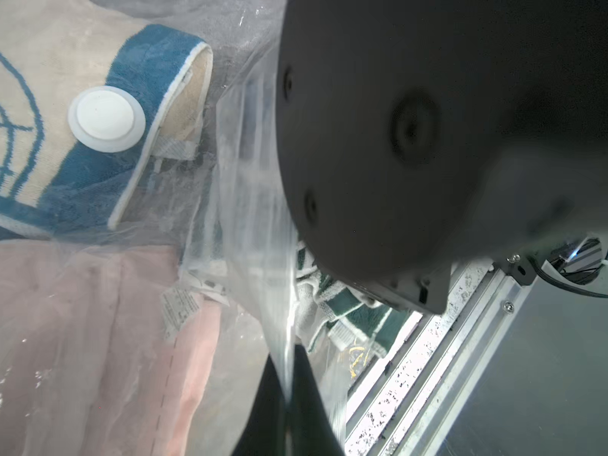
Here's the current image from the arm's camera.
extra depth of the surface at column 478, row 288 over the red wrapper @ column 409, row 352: Red wrapper not visible
distance camera to the surface at column 352, row 406: 240 millimeters
round white valve cap in view: YES
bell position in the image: Not in this picture
